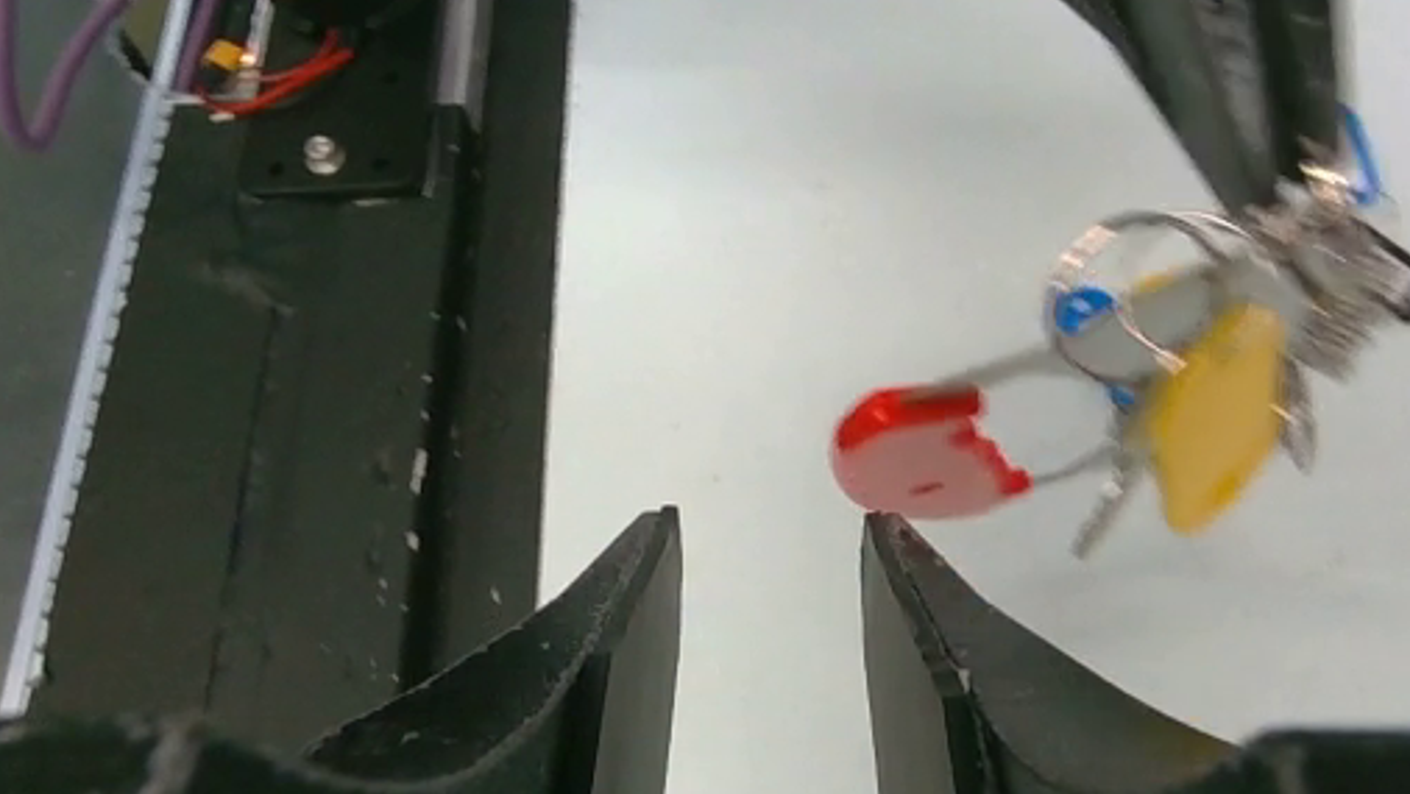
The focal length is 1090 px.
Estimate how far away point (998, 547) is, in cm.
35.0
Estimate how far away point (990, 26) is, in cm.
42.9
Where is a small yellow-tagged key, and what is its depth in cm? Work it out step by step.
Pixel: (1207, 419)
Edges: (1159, 483), (1286, 342)
Apparent size = √((1286 − 1159)² + (483 − 342)²) = 190 px
True size ≈ 2.5 cm
Depth = focal length × true size ÷ apparent size = 1090 × 2.5 ÷ 190 = 14.3 cm
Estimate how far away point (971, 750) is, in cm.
7.2
